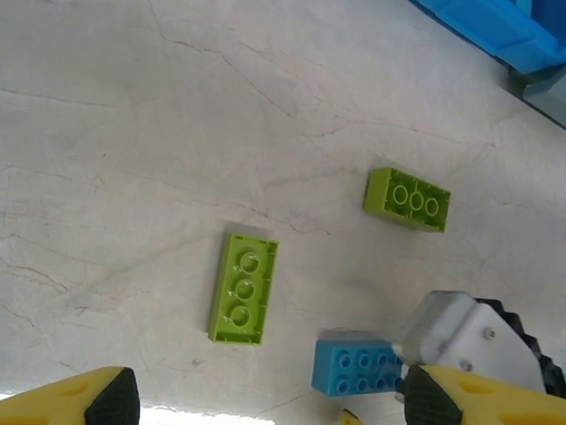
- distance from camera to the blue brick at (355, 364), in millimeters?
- 287 millimeters
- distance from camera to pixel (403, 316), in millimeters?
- 335 millimeters
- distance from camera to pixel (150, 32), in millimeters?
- 242 millimeters
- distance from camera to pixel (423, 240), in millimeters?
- 347 millimeters
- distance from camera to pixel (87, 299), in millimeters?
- 223 millimeters
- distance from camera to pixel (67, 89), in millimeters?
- 221 millimeters
